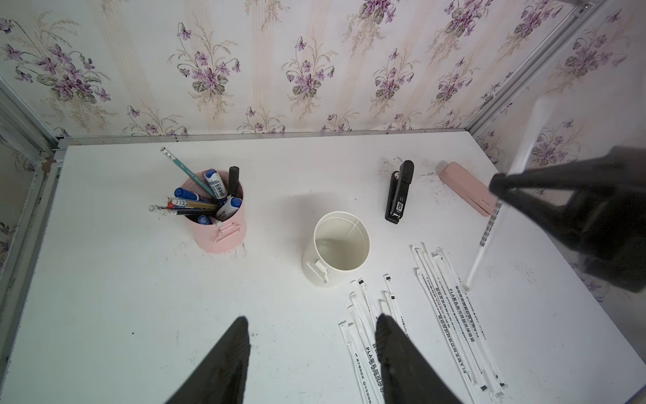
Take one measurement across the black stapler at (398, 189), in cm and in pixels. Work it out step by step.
True size ≈ 15.1 cm
Endpoints: (390, 222), (406, 160)
Size in pixels = sqrt((406 - 390)^2 + (222 - 160)^2) = 64 px
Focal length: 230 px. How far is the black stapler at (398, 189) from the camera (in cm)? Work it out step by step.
Depth = focal length * true size / size in pixels = 230 * 15.1 / 64 = 54.3 cm
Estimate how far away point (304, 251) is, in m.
0.418
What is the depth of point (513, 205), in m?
0.219
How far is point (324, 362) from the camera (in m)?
0.364
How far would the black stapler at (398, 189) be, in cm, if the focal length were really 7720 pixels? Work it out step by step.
Depth = focal length * true size / size in pixels = 7720 * 15.1 / 64 = 1821.4 cm
